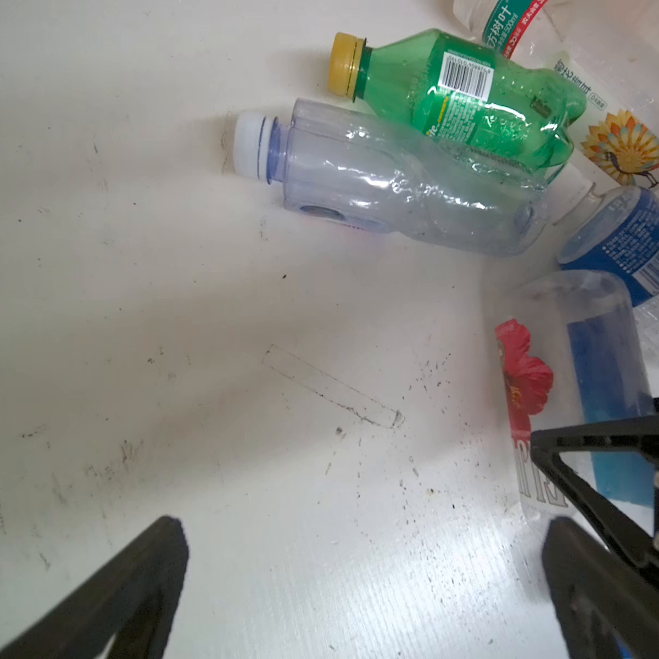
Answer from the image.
Would pushing the green bottle located at (439, 83) to the right, as seen from the camera, move it toward the white cap located at (252, 124)?
A. no
B. yes
=> A.
If the arm was aimed at the green bottle located at (439, 83) but stopped at the blue wrap label located at (647, 252), on which side of its target did it miss, right or left?
A. left
B. right
=> B.
Of the two ends of the x-interval covering the yellow cap located at (347, 49) and the blue wrap label located at (647, 252), which, right or left, is set by the blue wrap label located at (647, 252)?
A. right
B. left
=> A.
If the photo is cropped starting at the lower edge, would the blue wrap label located at (647, 252) be removed before the white cap located at (252, 124)?
A. yes
B. no
=> A.
